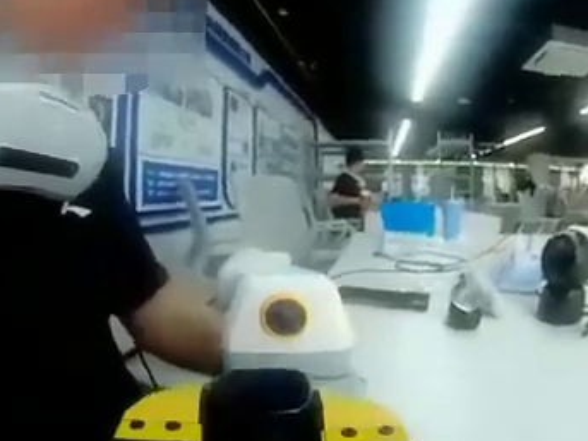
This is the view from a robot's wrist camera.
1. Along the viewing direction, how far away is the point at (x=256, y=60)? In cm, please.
337.6 centimeters
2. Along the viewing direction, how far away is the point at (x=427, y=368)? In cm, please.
36.2 centimeters
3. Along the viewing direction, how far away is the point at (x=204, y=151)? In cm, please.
247.5 centimeters
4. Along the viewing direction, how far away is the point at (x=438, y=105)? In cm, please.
497.6 centimeters
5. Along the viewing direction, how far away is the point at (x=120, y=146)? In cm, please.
161.5 centimeters
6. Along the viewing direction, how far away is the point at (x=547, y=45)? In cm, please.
257.2 centimeters
